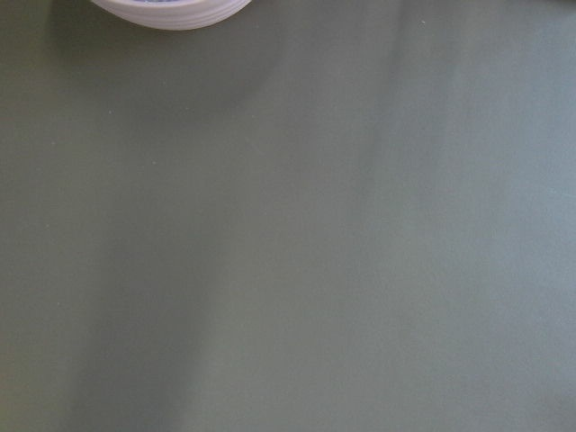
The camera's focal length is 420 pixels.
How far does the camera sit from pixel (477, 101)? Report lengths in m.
0.36 m.
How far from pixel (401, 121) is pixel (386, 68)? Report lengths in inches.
2 in.
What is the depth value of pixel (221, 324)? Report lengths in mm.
343 mm.
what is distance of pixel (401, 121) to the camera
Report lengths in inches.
14 in.
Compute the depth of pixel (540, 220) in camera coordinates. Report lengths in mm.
360 mm.
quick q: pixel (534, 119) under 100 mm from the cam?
No.
